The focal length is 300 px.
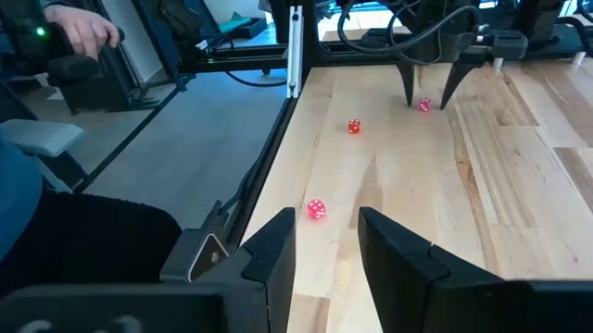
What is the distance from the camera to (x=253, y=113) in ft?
6.670

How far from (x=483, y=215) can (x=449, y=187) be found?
0.043 metres

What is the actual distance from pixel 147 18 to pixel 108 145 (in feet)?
3.351

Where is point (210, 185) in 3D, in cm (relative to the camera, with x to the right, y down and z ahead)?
(-47.8, 10.1, 155.4)

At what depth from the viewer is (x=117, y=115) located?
2286 millimetres

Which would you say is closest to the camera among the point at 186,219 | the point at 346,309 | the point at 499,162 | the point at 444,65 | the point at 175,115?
the point at 346,309

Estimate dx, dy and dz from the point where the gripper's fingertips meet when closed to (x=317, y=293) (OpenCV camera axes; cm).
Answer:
(0.1, 8.7, 13.8)

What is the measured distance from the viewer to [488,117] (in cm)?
38.3

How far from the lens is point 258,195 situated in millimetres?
339

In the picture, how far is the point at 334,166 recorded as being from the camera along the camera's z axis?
0.356 m

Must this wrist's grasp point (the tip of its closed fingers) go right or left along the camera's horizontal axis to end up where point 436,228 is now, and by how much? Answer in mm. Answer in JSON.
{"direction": "right", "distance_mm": 113}

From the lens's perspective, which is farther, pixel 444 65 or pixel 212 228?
pixel 444 65

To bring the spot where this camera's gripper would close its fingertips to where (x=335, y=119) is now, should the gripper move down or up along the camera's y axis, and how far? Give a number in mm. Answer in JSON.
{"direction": "up", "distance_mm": 84}

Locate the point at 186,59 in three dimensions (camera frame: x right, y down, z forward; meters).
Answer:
(-0.234, -0.214, 0.599)

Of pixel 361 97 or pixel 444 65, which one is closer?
pixel 361 97

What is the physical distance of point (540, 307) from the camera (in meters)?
0.036

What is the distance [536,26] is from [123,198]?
1.766m

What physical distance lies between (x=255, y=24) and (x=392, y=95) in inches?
119.29

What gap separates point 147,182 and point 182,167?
20.0cm

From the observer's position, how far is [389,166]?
1.127 feet

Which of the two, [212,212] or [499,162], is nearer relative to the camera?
[212,212]

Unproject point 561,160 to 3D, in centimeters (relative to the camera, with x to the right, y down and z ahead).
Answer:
(27.5, -0.6, 31.5)

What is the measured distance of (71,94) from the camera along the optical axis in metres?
2.320

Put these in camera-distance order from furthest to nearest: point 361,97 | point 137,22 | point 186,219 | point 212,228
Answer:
point 137,22
point 186,219
point 361,97
point 212,228

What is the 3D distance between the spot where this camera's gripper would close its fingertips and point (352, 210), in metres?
0.202

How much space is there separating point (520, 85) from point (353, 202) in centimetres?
32.3

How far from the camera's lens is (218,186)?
154.0cm
